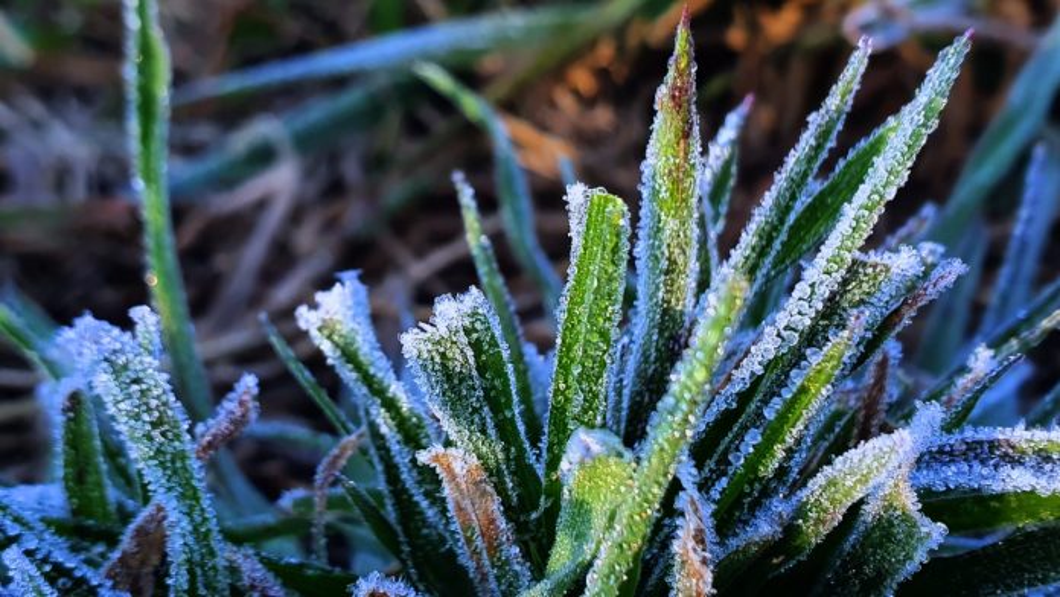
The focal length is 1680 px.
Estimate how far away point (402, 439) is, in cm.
21.5
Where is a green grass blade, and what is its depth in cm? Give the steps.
Location: (842, 239)
Edges: (711, 434), (967, 41)
Size in the image = sqrt((967 - 711)^2 + (434 - 41)^2) = 469 px
True size: about 5.5 cm
Depth = focal length * true size / size in the image = 1680 * 5.5 / 469 = 19.7 cm
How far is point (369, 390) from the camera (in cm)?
21.6
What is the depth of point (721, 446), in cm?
20.4
